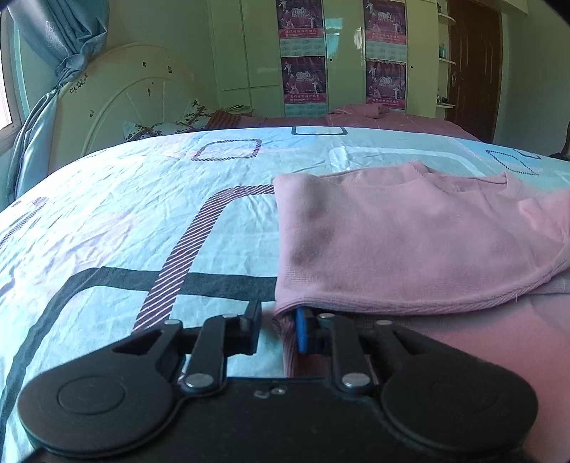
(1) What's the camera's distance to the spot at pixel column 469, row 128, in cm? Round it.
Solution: Roughly 242 cm.
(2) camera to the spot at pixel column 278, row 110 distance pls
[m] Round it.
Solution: Roughly 2.23 m.
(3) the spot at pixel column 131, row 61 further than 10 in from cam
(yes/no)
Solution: Yes.
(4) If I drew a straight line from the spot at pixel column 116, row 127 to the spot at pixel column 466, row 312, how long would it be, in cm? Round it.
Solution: Roughly 124 cm.
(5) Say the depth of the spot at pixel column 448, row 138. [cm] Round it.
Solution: Roughly 46 cm.
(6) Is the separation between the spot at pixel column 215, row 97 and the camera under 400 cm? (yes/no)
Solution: Yes.
